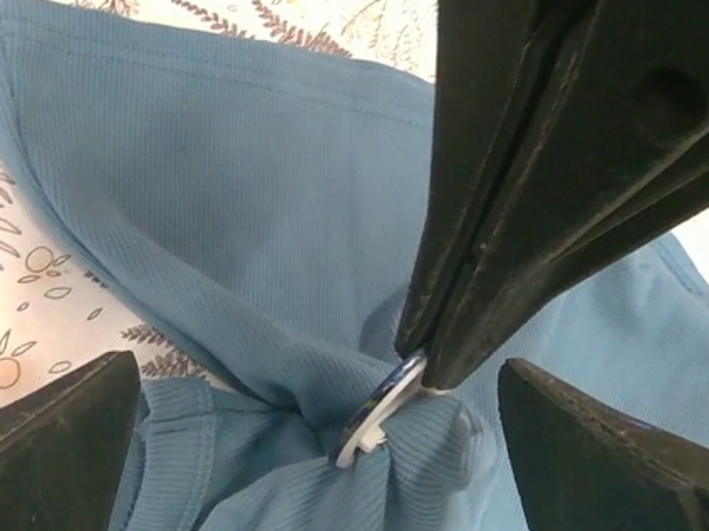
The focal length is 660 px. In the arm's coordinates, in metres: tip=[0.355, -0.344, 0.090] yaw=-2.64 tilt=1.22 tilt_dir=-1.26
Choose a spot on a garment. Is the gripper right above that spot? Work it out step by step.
Garment: pixel (237, 183)
Going straight down, the gripper lands at: (232, 398)
Gap right in the image ≈ 0.002 m
Gap up in the image ≈ 0.074 m
Image right, in the arm's axes = (cos(yaw), sin(yaw)) = (cos(-2.64), sin(-2.64)) = (-0.877, -0.481)
Image up, in the arm's axes = (-sin(yaw), cos(yaw)) = (0.481, -0.877)
Move = gap right × image right + gap up × image up = 0.002 × (-0.877, -0.481) + 0.074 × (0.481, -0.877) = (0.034, -0.066) m
New position = tip + move = (0.355, -0.344) + (0.034, -0.066) = (0.389, -0.410) m
Distance to move = √(0.034² + (-0.066)²) = 0.074 m
Lined up (within 0.02 m)? 0.074 ≥ 0.02, so no
